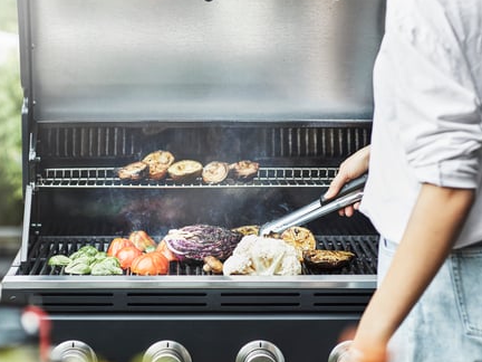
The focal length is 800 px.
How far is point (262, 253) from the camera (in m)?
2.207
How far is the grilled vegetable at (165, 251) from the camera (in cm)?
239.6
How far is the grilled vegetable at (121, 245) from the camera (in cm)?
240.0
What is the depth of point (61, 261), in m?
2.301
